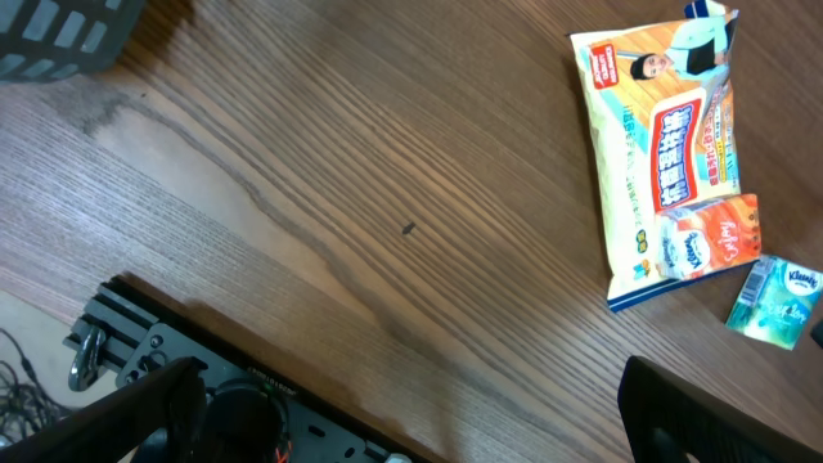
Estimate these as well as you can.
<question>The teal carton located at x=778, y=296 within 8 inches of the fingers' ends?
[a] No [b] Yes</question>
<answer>[a]</answer>
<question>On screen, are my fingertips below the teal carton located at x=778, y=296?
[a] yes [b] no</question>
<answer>[a]</answer>
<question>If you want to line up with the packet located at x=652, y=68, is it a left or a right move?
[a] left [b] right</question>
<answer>[b]</answer>
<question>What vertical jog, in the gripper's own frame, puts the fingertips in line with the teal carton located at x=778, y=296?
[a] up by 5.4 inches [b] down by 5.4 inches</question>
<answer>[b]</answer>
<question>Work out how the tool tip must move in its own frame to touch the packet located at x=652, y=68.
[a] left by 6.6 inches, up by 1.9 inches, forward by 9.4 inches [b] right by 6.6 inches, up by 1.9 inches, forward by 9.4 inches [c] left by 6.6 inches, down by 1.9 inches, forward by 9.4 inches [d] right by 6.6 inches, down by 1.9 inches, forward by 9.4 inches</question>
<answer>[b]</answer>
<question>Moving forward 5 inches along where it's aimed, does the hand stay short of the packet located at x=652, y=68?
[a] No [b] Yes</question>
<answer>[b]</answer>
